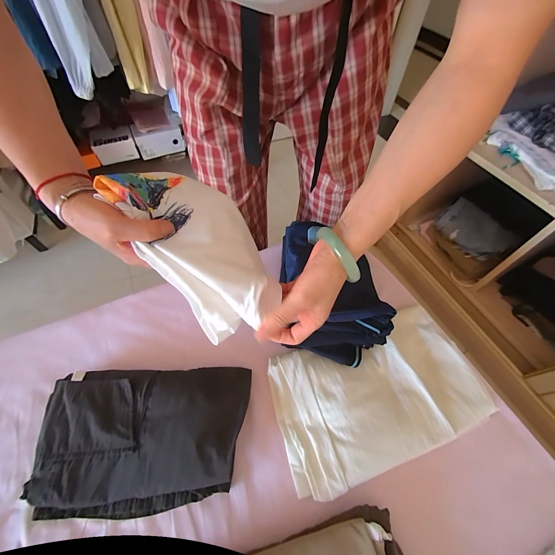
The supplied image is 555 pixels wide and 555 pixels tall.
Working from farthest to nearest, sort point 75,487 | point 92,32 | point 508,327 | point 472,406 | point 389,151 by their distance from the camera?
point 508,327 > point 92,32 > point 472,406 > point 75,487 > point 389,151

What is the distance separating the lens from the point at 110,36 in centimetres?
76.1

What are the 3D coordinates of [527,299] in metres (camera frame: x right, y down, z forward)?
(0.794, 0.070, 0.834)

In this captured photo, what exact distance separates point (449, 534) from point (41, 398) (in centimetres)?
59.7

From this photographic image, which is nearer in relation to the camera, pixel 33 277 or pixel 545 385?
pixel 545 385

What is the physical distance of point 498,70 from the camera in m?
0.221

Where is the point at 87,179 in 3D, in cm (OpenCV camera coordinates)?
(-21.2, -10.9, 29.3)

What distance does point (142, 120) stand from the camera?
111.0 cm

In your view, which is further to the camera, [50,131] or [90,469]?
[90,469]

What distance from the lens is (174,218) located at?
1.003ft

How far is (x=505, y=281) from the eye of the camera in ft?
2.945

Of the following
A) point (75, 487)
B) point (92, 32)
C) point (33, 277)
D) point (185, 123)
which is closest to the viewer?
point (75, 487)

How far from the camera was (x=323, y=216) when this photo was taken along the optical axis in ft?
2.258

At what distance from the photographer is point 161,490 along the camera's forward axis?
1.040 ft

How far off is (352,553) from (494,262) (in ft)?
3.053

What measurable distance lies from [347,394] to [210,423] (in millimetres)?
194

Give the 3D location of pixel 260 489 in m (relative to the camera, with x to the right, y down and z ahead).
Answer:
(-0.022, 0.275, 0.340)

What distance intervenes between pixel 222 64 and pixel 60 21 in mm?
616

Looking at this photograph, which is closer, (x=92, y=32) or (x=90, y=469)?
(x=90, y=469)

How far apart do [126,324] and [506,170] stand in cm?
100.8

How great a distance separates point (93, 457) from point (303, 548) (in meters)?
0.271

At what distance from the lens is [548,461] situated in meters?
0.373

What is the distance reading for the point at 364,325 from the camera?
390 millimetres
